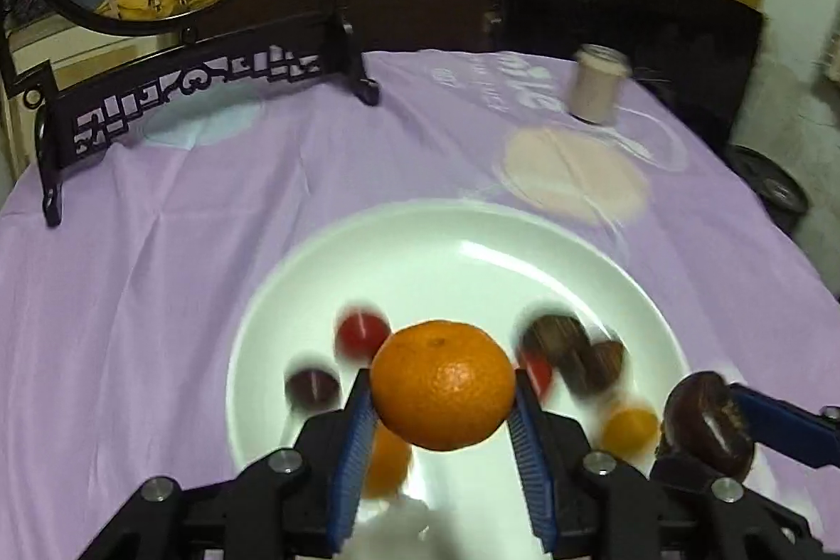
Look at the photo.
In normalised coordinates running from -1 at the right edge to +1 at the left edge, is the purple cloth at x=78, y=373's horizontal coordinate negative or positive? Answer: positive
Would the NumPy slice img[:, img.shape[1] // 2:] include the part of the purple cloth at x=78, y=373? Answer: no
